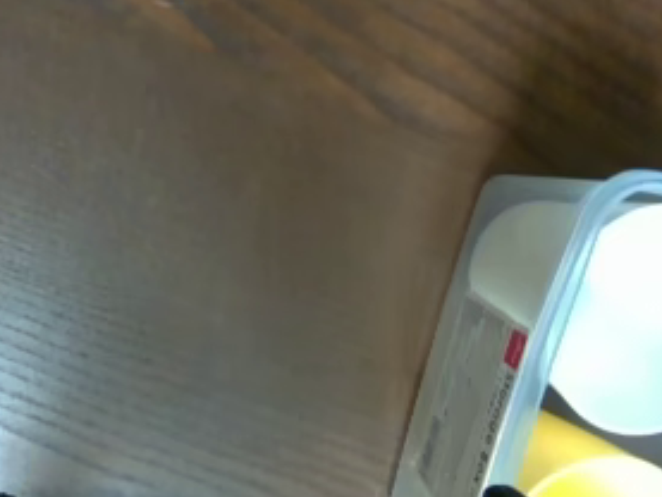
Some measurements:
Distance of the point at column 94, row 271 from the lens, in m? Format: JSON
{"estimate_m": 0.303}
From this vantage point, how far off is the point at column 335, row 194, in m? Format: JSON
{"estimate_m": 0.324}
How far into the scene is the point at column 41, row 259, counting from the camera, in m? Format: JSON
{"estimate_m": 0.297}
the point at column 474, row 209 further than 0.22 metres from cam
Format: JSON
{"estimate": true}
